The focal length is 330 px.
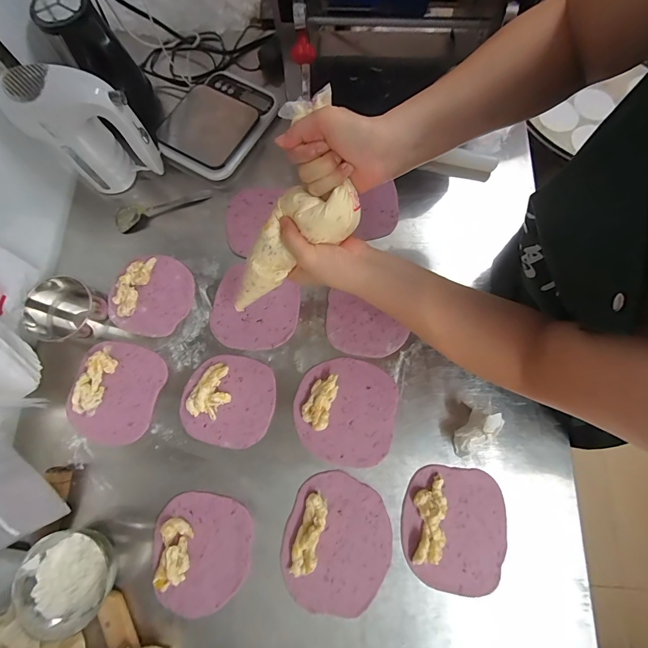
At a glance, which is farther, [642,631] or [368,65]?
[642,631]

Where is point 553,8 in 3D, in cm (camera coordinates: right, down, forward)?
(20.0, -27.5, 28.9)

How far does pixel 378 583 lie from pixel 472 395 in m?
0.282

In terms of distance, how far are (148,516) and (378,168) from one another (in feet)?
1.939

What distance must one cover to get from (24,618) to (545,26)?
0.808 meters

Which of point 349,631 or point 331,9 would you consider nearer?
point 349,631

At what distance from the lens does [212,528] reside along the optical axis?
0.446 metres

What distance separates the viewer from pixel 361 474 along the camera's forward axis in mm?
464

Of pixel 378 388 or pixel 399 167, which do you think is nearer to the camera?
pixel 399 167

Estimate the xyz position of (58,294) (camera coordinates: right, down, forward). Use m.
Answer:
(-0.415, -0.046, 0.518)

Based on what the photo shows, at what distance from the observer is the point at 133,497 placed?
50.5 centimetres

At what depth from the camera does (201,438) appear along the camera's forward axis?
47.7 cm

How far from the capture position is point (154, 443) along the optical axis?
0.475m

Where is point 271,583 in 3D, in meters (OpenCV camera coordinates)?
(-0.069, 0.342, 0.437)

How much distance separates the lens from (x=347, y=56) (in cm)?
68.2

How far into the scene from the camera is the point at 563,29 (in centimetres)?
29.0

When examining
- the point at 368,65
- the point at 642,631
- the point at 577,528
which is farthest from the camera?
the point at 642,631

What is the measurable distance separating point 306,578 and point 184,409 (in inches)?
10.93

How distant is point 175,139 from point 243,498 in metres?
0.573

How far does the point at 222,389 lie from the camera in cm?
49.1

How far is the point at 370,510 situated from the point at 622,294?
0.387m

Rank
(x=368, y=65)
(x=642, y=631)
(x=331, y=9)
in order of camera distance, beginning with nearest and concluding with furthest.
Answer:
(x=331, y=9)
(x=368, y=65)
(x=642, y=631)

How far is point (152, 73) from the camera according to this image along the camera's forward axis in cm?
63.4
